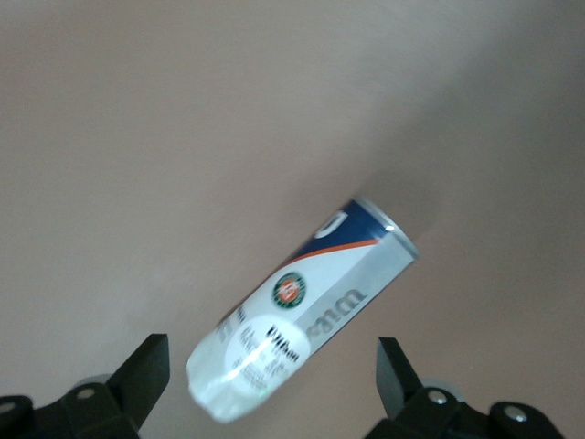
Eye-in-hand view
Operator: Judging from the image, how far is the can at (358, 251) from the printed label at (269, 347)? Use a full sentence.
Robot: The straight-line distance between the can at (358, 251) and the printed label at (269, 347) is 10.1 cm.
